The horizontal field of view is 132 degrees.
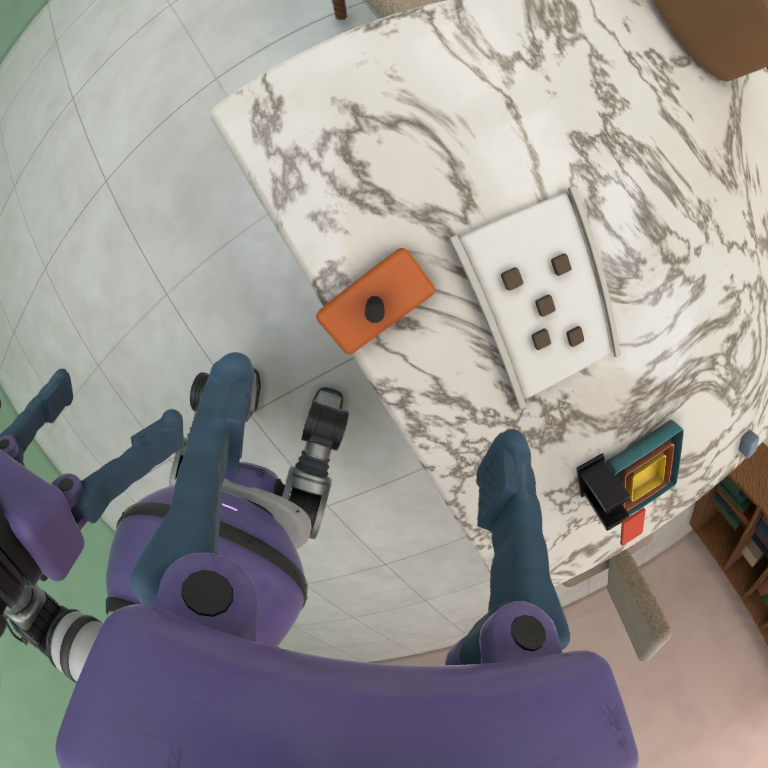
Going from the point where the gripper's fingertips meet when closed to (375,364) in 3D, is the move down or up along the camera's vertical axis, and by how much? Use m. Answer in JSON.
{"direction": "up", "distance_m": 0.040}

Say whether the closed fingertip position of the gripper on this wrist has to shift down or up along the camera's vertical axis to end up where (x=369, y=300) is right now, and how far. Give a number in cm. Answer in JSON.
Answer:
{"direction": "up", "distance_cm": 10.3}

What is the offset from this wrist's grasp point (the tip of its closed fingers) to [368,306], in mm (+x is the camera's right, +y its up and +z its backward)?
(-11, 91, -182)

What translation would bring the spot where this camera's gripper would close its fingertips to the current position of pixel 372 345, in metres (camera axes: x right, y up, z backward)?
(-0.010, 0.063, -0.275)

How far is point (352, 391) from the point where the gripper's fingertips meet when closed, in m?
1.138

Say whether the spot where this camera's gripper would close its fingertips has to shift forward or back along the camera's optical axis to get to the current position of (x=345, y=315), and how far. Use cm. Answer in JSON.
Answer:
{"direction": "forward", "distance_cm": 22.9}

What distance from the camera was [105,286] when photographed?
3.366 feet

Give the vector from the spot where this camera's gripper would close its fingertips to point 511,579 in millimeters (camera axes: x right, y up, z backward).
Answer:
(38, -36, 62)

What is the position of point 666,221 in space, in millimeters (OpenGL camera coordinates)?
(421, 242, -326)

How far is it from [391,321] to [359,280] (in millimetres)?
58

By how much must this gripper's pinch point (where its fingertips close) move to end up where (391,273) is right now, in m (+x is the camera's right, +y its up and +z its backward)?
(0.012, 0.134, -0.210)

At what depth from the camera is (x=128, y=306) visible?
1074 millimetres

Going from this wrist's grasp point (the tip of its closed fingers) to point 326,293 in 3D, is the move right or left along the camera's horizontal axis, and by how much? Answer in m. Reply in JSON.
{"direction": "left", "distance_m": 0.064}

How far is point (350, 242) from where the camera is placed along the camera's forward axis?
0.354m

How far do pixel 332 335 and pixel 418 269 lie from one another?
12.2cm

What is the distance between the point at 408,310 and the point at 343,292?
7.5 cm

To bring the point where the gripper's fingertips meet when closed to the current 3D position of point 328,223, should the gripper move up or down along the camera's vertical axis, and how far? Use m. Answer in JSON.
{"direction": "up", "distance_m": 0.197}

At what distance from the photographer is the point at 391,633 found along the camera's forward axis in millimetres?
2291

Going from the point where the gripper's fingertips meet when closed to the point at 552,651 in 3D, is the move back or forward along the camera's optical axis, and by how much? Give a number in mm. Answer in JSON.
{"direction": "back", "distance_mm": 87}

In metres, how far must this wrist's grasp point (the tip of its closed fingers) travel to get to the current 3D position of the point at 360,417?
1.192
